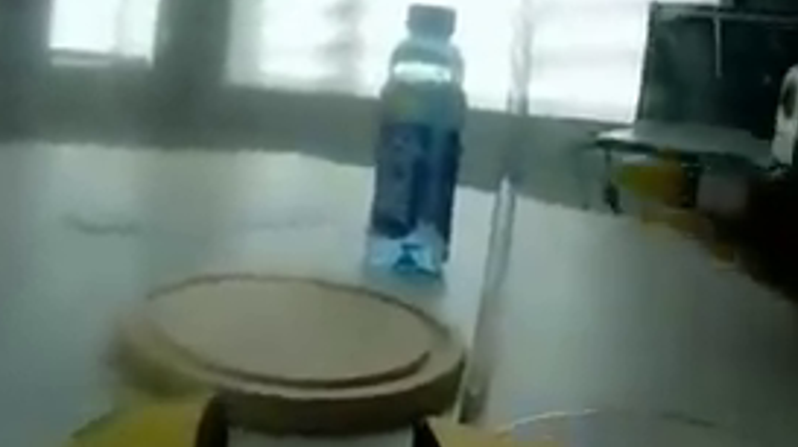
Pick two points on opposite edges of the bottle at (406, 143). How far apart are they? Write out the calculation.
Real size ~ 6.9 cm
Opposite edges: (374, 141), (462, 149)
Apparent size = sqrt((462 - 374)**2 + (149 - 141)**2) = 88 px
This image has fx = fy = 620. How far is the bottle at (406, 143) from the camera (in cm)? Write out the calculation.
Distance from the camera = focal length * real size / apparent size = 620 * 6.9 / 88 = 48.6 cm
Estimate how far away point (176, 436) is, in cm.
9.8
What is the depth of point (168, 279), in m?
0.413
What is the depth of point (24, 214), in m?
0.529
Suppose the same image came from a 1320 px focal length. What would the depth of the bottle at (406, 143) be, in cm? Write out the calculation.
Distance from the camera = focal length * real size / apparent size = 1320 * 6.9 / 88 = 103.5 cm
